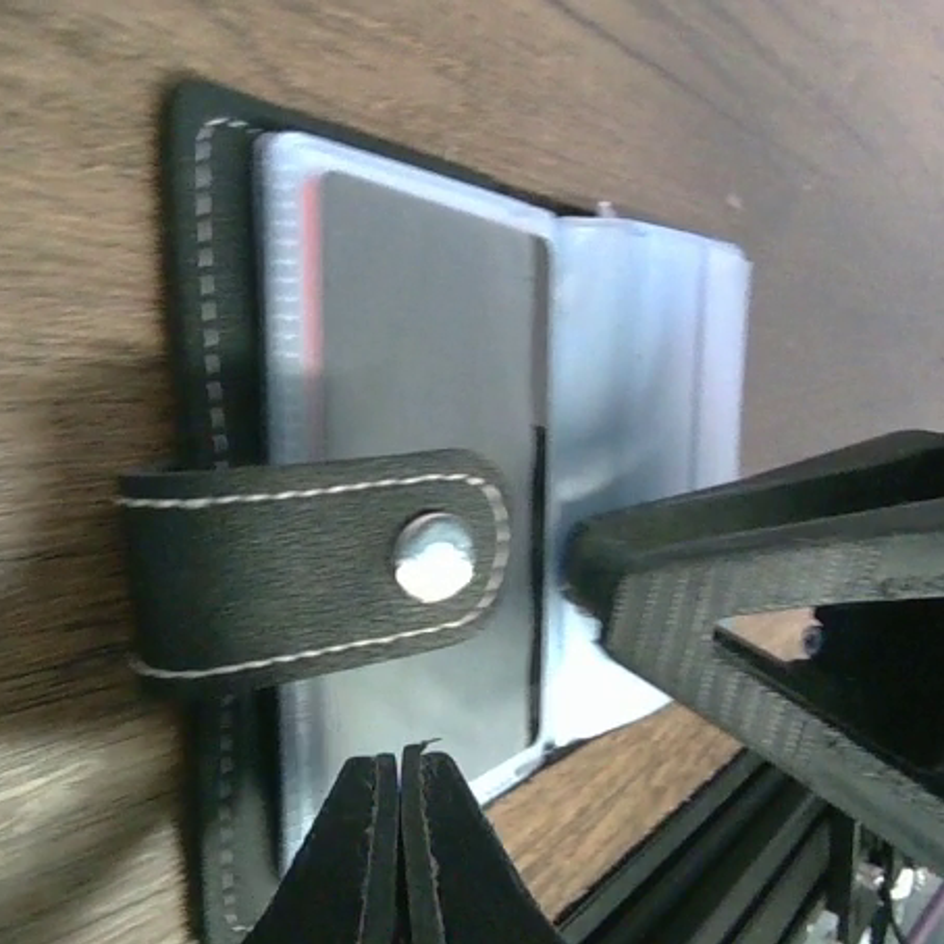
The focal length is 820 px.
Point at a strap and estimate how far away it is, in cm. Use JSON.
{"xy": [265, 583], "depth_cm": 7.7}
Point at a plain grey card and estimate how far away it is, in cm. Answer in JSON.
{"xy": [435, 292], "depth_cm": 11.3}
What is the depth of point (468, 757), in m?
0.127
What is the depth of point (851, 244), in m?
0.292
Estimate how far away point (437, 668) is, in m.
0.120
